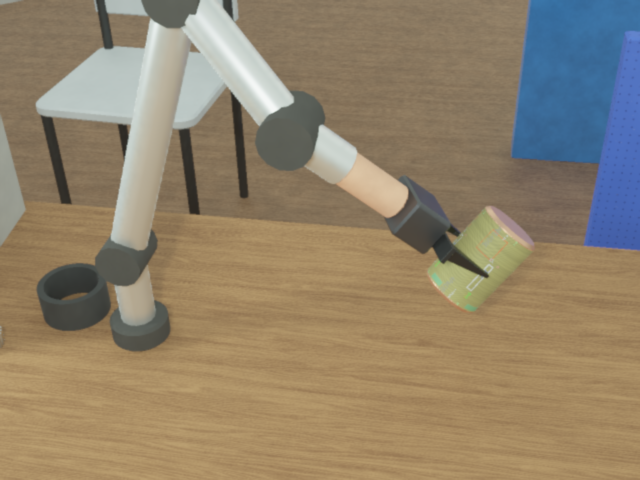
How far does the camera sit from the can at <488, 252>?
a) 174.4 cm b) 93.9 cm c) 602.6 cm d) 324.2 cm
b)

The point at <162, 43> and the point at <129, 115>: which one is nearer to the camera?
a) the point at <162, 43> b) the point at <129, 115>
a)

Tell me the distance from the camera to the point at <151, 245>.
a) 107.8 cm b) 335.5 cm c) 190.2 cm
a)

